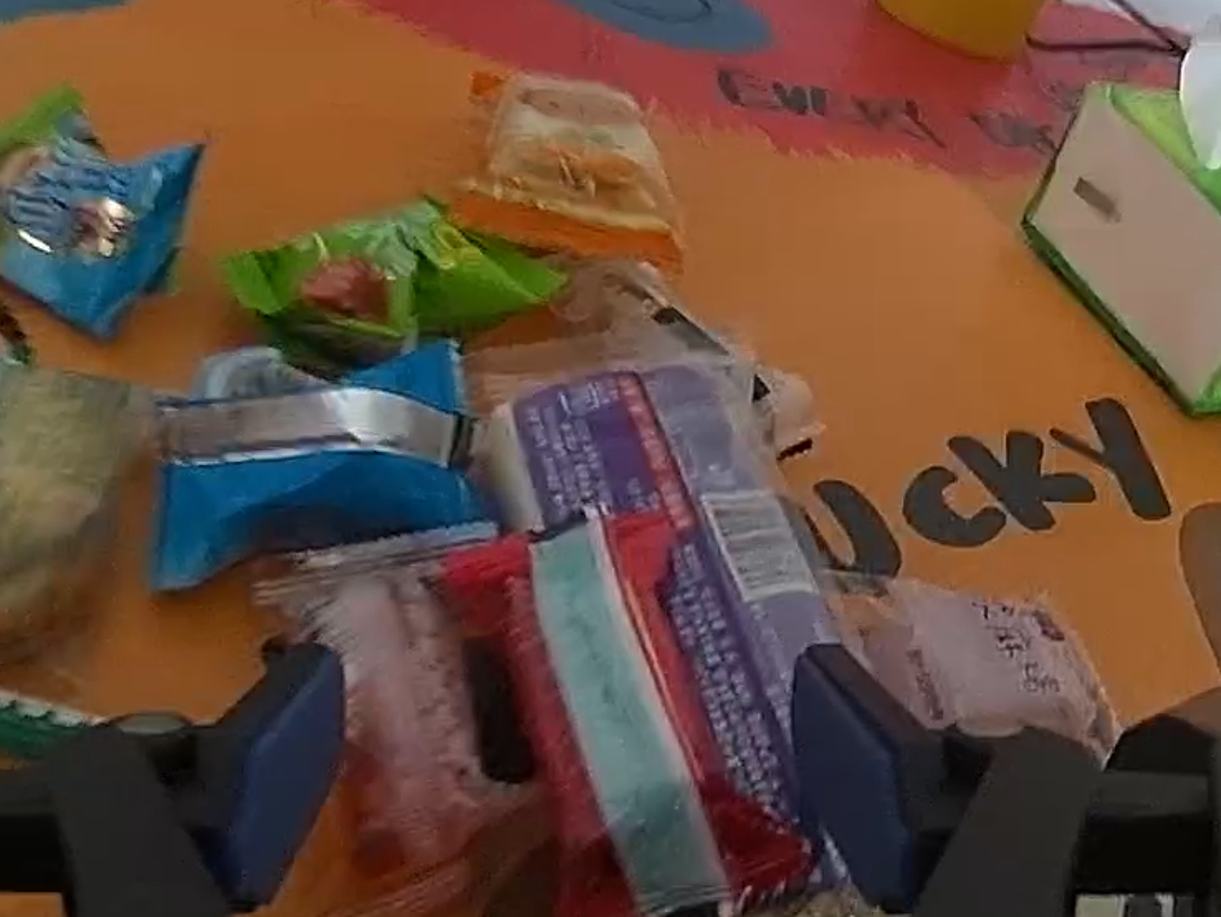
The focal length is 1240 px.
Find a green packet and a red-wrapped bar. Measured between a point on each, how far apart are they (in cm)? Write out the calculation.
Green packet: pixel (389, 282), depth ≈ 23.5 cm
Red-wrapped bar: pixel (646, 745), depth ≈ 14.9 cm
Difference across the image ≈ 7.8 cm
Depth difference = 23.5 − 14.9 = 8.6 cm
Distance = √(difference across the image² + depth difference²) = √(7.8² + 8.6²) = 11.6 cm
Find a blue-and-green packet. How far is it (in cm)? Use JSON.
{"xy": [67, 207], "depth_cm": 23.1}
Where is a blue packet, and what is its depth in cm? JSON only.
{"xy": [306, 464], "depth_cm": 19.2}
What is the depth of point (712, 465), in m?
0.203
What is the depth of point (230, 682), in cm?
18.3
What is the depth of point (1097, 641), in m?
0.247
